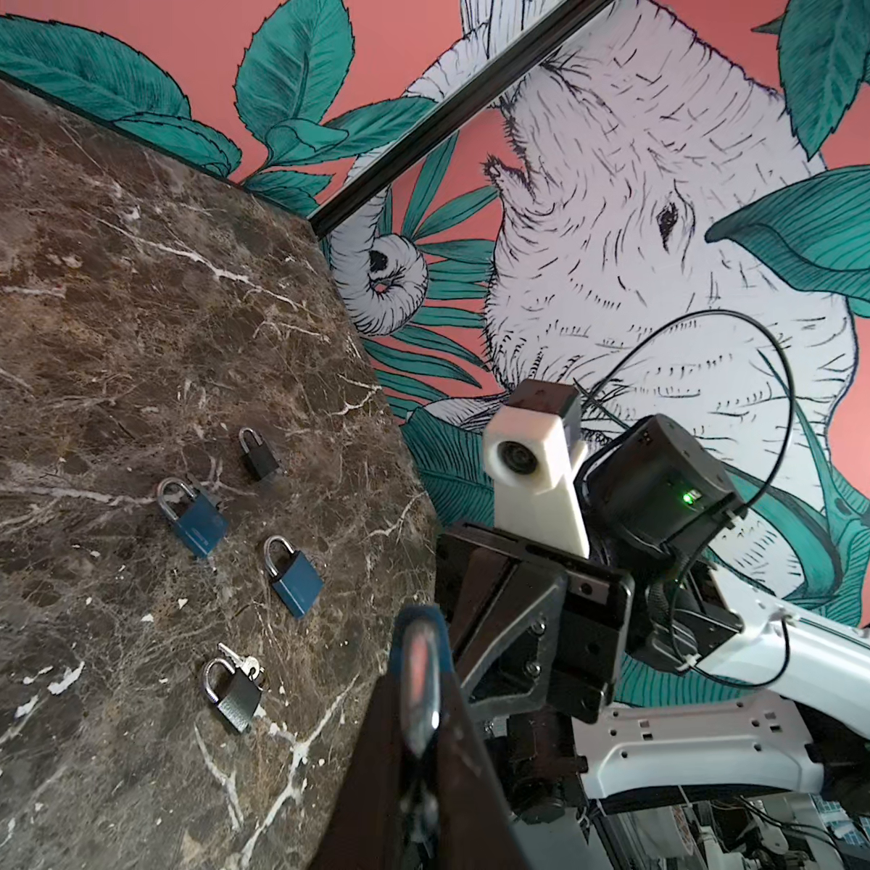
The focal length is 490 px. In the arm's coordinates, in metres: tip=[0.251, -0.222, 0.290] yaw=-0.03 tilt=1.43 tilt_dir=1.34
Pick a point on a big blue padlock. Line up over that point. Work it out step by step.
Big blue padlock: pixel (198, 527)
Spot straight below the gripper: left of the image
Offset right in the image ≈ 0.074 m
Offset up in the image ≈ 0.206 m
Image right, in the arm's axes = (cos(yaw), sin(yaw)) = (cos(-0.03), sin(-0.03)) = (1.000, -0.030)
Image up, in the arm's axes = (-sin(yaw), cos(yaw)) = (0.030, 1.000)
Move = offset right × image right + offset up × image up = 0.074 × (1.000, -0.030) + 0.206 × (0.030, 1.000) = (0.080, 0.204) m
New position = tip + move = (0.251, -0.222) + (0.080, 0.204) = (0.331, -0.018) m
Length of the move = √(0.080² + 0.204²) = 0.219 m
Lined up before the move (within 0.02 m)? 0.219 ≥ 0.02, so no
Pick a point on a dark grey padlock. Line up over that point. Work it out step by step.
Dark grey padlock: pixel (241, 699)
Spot straight below the gripper: left of the image
Offset right in the image ≈ 0.154 m
Offset up in the image ≈ 0.112 m
Image right, in the arm's axes = (cos(yaw), sin(yaw)) = (cos(-0.03), sin(-0.03)) = (1.000, -0.030)
Image up, in the arm's axes = (-sin(yaw), cos(yaw)) = (0.030, 1.000)
Move = offset right × image right + offset up × image up = 0.154 × (1.000, -0.030) + 0.112 × (0.030, 1.000) = (0.157, 0.107) m
New position = tip + move = (0.251, -0.222) + (0.157, 0.107) = (0.408, -0.115) m
Length of the move = √(0.157² + 0.107²) = 0.190 m
Lined up before the move (within 0.02 m)? 0.190 ≥ 0.02, so no
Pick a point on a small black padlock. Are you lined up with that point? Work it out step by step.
Small black padlock: pixel (261, 463)
Spot straight below the gripper: left of the image
Offset right in the image ≈ 0.111 m
Offset up in the image ≈ 0.303 m
Image right, in the arm's axes = (cos(yaw), sin(yaw)) = (cos(-0.03), sin(-0.03)) = (1.000, -0.030)
Image up, in the arm's axes = (-sin(yaw), cos(yaw)) = (0.030, 1.000)
Move = offset right × image right + offset up × image up = 0.111 × (1.000, -0.030) + 0.303 × (0.030, 1.000) = (0.120, 0.300) m
New position = tip + move = (0.251, -0.222) + (0.120, 0.300) = (0.371, 0.078) m
Length of the move = √(0.120² + 0.300²) = 0.323 m
Lined up (within 0.02 m)? 0.323 ≥ 0.02, so no
